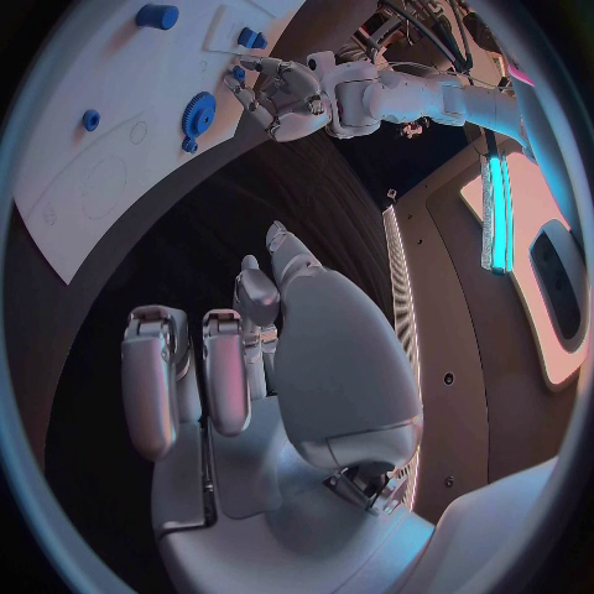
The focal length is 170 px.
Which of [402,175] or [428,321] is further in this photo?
[402,175]

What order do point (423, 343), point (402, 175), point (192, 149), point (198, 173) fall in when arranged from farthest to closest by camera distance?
1. point (402, 175)
2. point (423, 343)
3. point (198, 173)
4. point (192, 149)

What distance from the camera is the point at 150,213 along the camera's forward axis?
22.4 centimetres

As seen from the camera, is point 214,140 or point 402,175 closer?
point 214,140

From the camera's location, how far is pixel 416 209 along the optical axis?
207.2cm

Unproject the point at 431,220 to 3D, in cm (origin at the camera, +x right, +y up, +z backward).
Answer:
(193.8, 84.7, -176.2)

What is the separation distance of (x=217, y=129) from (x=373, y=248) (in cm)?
185.6

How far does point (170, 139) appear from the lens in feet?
0.508

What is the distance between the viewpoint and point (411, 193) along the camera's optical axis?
89.31 inches

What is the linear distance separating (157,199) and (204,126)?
0.139m

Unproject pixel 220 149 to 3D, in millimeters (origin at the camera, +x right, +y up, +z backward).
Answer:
(-183, 300, -338)

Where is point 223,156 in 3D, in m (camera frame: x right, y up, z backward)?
(-0.190, 0.306, -0.371)

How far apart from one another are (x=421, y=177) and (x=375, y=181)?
90.0cm

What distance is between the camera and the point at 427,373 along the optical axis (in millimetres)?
1206

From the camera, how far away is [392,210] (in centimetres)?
253.7

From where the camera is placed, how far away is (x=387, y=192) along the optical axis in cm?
247.8

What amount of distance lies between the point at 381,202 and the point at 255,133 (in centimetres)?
293.8

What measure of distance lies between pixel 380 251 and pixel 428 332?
1000 mm

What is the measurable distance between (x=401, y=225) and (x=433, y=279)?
3.473ft

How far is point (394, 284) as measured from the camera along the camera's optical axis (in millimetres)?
1982

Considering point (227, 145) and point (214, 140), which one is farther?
point (227, 145)

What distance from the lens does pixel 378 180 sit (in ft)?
7.829

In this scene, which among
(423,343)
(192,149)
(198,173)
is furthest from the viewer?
(423,343)
